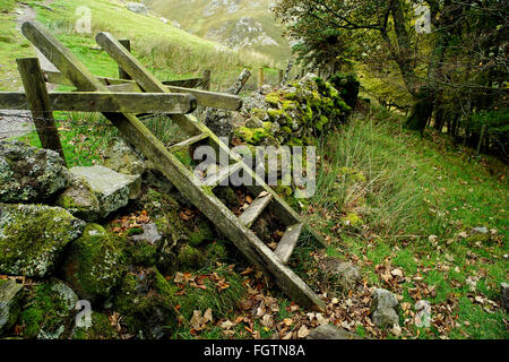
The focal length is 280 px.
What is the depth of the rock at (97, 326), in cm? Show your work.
Endpoints: (71, 336), (118, 336)
Actual size ≈ 37.2 cm
Apparent size = 118 - 71 = 47 px
Depth = focal length * actual size / apparent size = 280 * 37.2 / 47 = 221.6 cm
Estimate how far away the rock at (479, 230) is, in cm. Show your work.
Endpoints: (471, 229), (488, 230)
Actual size ≈ 32.8 cm
Apparent size = sqrt((488 - 471)^2 + (230 - 229)^2) = 17 px
Depth = focal length * actual size / apparent size = 280 * 32.8 / 17 = 540.2 cm
